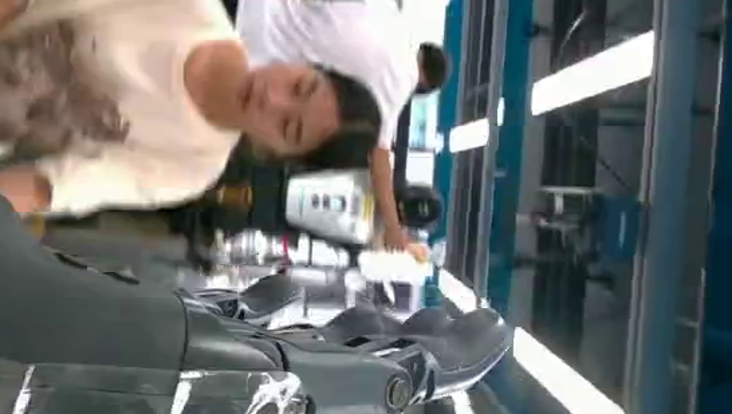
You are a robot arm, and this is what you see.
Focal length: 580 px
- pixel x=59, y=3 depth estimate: 36.6 inches.
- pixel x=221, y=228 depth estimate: 88.0 inches.
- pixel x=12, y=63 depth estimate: 36.9 inches.
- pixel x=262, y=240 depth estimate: 89.4 inches.
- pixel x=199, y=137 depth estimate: 40.5 inches.
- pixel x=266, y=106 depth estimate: 37.4 inches.
